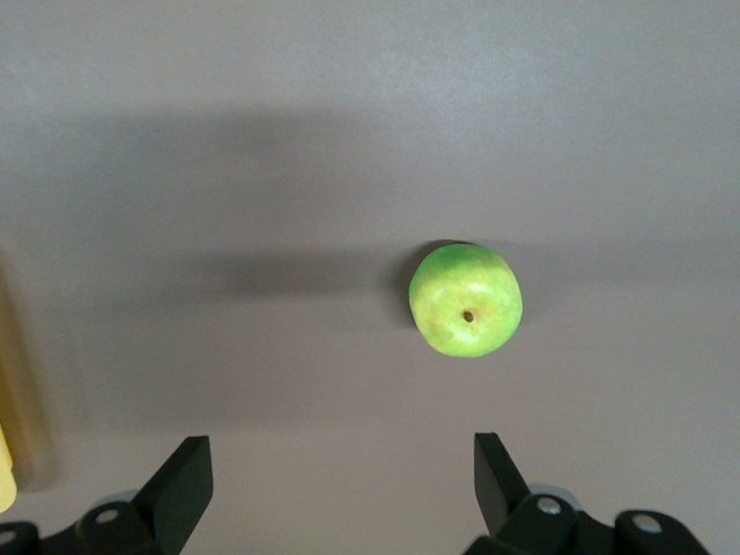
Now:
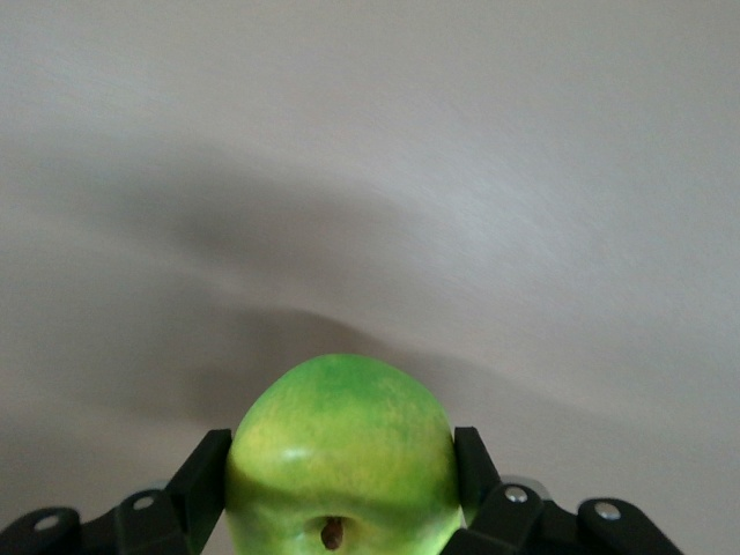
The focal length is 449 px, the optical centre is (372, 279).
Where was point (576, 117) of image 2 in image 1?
[501, 32]
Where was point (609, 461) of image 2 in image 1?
[589, 254]
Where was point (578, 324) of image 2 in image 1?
[543, 172]
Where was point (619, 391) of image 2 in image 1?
[582, 207]
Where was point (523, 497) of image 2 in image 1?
on the gripper
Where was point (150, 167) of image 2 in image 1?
[238, 168]
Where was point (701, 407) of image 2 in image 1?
[641, 199]
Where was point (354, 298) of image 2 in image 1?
[392, 206]
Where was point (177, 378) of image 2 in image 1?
[301, 292]
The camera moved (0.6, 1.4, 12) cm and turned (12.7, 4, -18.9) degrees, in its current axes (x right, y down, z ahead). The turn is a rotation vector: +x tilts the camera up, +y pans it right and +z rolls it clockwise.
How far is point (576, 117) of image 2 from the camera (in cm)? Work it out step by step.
Match in image 1: (501, 32)
Lens distortion: small
Corrected for the turn = (501, 32) rotated by (-12.7, -4, 18.9) degrees = (510, 194)
Parallax in y = 194 - 117 = 77 px
Pixels from centre = 194 - 279 = -85 px
Depth = (focal length * move down - pixels from centre * move ahead) / parallax = (449 * 1.4 - (-85) * 12) / 77 = (628.6 - (-1020)) / 77 = 1648.6 / 77 = 21.4 cm
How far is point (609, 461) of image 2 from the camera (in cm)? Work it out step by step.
Match in image 1: (589, 254)
Lens distortion: small
Corrected for the turn = (589, 254) rotated by (-12.7, -4, 18.9) degrees = (538, 419)
Parallax in x = 538 - 609 = -71 px
Pixels from centre = 538 - 372 = 166 px
Depth = (focal length * move right - pixels from centre * move ahead) / parallax = (449 * 0.6 - 166 * 12) / (-71) = (269.4 - 1992) / (-71) = -1722.6 / (-71) = 24.3 cm
